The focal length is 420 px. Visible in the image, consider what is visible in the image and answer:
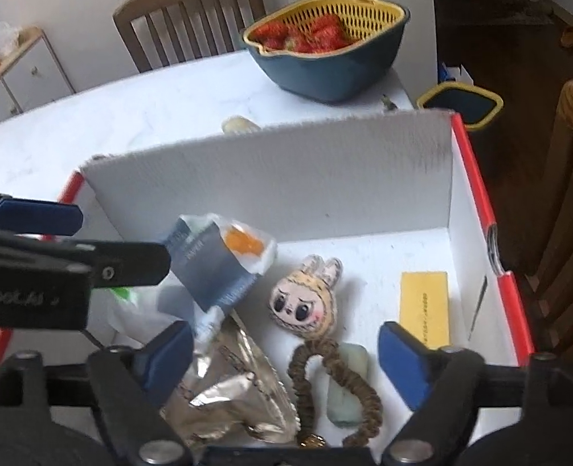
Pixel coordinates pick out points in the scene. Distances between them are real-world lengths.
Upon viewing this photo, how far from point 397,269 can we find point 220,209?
142mm

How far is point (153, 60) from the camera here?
1.240 metres

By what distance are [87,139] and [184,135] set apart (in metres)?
0.180

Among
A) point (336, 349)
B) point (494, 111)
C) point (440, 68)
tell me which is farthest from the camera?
point (440, 68)

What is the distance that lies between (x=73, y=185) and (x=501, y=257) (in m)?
0.291

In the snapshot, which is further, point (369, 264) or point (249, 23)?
point (249, 23)

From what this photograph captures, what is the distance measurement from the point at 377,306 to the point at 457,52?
6.866 ft

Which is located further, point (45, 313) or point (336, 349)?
point (336, 349)

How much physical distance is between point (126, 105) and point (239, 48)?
74.3 centimetres

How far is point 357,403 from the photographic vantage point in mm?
234

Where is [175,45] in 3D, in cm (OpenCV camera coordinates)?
(-35.0, -59.0, 121.7)

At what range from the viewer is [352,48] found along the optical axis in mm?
396

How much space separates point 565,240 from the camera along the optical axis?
1.633 ft

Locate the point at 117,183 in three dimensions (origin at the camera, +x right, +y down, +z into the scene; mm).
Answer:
(-131, -38, 310)

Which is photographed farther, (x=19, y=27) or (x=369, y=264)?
(x=19, y=27)

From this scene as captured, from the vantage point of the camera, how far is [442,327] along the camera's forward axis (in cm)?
23.6

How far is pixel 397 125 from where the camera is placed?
0.259 m

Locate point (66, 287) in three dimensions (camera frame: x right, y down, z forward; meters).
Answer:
(-0.066, 0.017, 0.115)

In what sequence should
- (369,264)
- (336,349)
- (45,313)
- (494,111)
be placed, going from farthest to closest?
(494,111), (369,264), (336,349), (45,313)

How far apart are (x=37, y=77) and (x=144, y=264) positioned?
53.50 inches

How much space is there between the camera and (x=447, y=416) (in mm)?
66

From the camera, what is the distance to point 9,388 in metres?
0.070

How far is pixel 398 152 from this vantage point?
0.900ft
